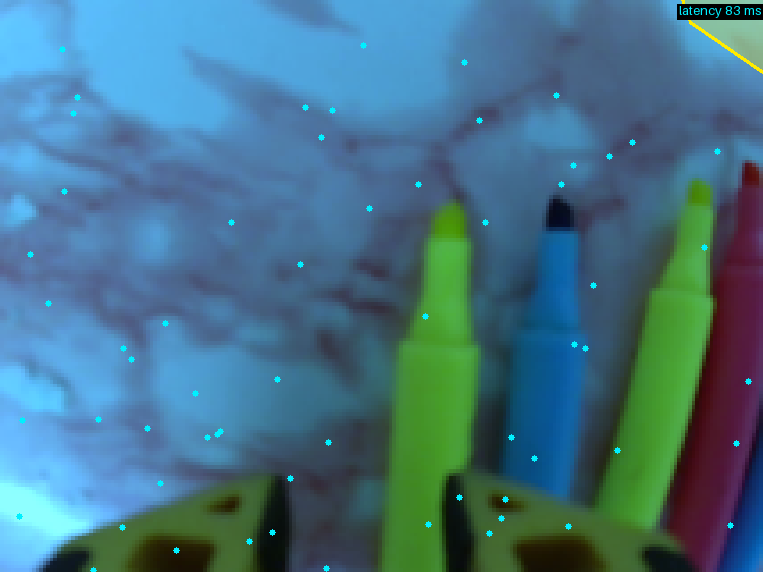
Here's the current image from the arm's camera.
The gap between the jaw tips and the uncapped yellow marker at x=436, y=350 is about 1.2 inches.
